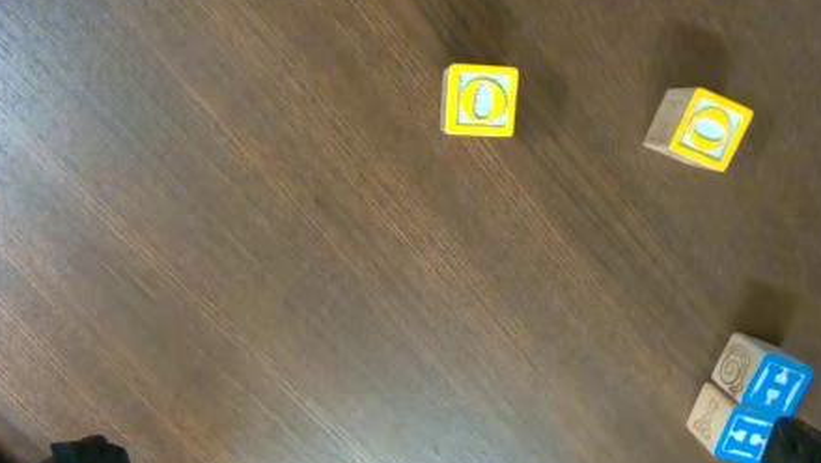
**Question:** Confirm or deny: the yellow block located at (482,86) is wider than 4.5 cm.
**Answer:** no

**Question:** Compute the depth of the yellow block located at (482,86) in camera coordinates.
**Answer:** 266 mm

